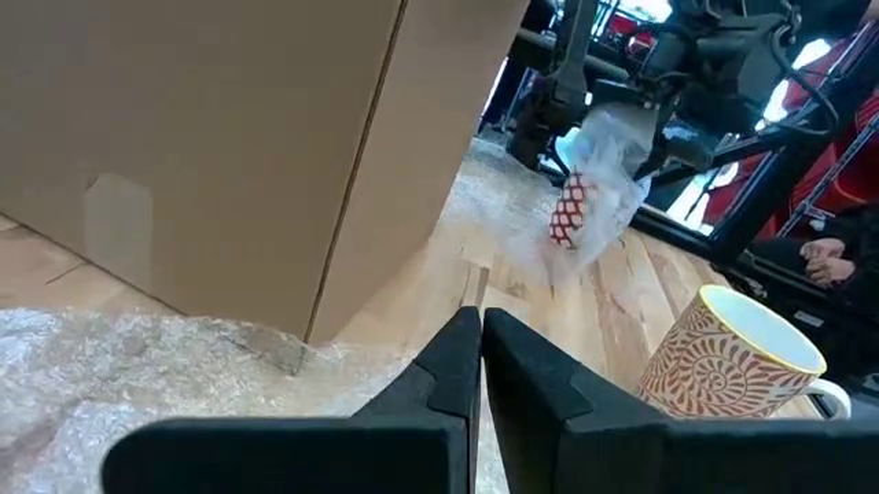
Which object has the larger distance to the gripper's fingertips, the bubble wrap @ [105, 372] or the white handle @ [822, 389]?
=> The white handle.
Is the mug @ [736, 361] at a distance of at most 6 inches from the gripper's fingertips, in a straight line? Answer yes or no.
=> No.
